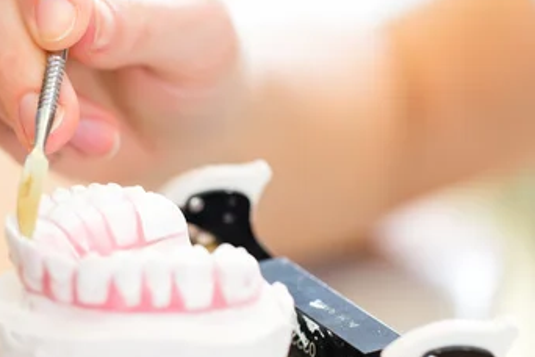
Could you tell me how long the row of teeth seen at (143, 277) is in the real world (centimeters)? About 5.7 centimetres.
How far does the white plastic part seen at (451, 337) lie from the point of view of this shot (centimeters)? The depth is 52.3 centimetres.
